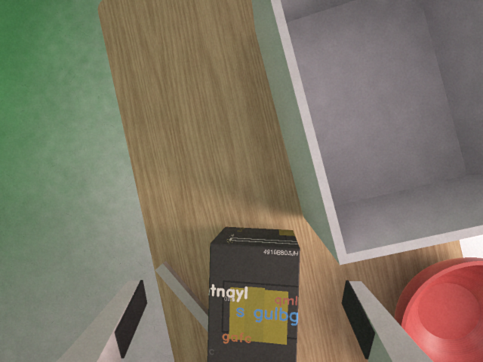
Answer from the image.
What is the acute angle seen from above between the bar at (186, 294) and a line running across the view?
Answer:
around 48°
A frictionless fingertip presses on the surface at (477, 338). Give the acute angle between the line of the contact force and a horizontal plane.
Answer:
around 61°
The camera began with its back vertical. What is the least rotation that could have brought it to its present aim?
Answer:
around 83°
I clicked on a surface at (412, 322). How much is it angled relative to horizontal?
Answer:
around 31°
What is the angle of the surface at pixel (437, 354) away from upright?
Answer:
around 55°
